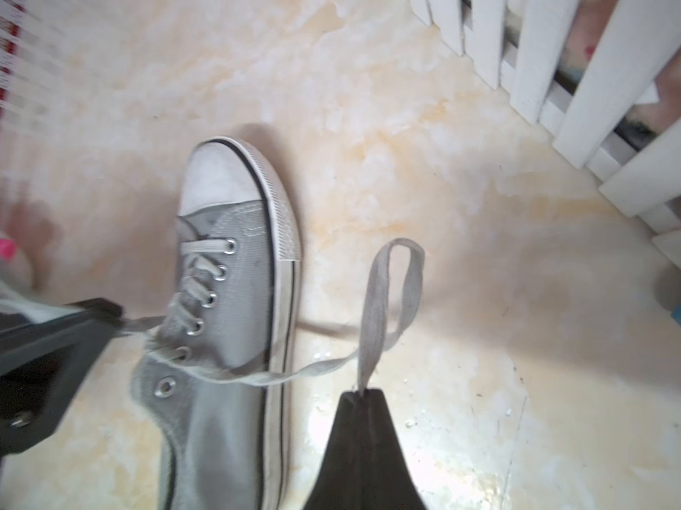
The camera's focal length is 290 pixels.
- Of the surface at (547, 216) and the white toe cap at (213, 177), which one is farther from the camera?
- the white toe cap at (213, 177)
- I want to know how far the surface at (304, 437) is from the camera.
- 0.194 m
- For this image, is the camera closer to the surface at (292, 306) or not, when compared with the surface at (168, 43)? (Y/N)
- Y
